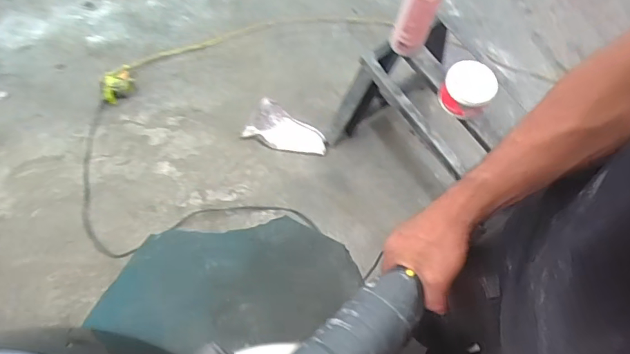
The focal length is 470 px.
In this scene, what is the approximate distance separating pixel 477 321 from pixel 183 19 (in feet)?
3.927

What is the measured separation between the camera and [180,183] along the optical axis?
1261 mm

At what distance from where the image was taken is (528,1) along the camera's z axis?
60.26 inches

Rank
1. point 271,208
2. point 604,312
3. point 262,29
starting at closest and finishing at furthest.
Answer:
point 604,312 → point 271,208 → point 262,29

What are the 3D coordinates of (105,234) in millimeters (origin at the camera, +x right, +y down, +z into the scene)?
(-525, 143, 1175)

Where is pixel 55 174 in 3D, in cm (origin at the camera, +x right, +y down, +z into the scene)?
(-65.5, -0.6, 118.5)

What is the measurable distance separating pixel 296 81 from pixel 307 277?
82.6 centimetres

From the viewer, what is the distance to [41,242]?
1.135 metres

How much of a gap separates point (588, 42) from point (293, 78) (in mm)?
997

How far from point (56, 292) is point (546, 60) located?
1532mm

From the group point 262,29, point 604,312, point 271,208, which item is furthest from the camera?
point 262,29

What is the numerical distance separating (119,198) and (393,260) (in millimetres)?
915

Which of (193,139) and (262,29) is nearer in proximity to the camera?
(193,139)

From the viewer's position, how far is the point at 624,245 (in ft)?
0.849

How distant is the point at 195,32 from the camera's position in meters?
1.386

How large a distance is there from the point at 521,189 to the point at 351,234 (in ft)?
2.844

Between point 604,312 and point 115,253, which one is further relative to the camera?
point 115,253

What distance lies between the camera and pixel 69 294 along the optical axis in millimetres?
1104

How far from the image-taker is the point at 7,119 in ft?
3.930

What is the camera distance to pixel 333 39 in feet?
4.920

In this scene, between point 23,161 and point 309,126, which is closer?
point 23,161

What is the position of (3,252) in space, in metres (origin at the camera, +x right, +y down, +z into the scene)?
(-0.734, 0.176, 1.105)

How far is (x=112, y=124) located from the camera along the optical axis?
1277 millimetres
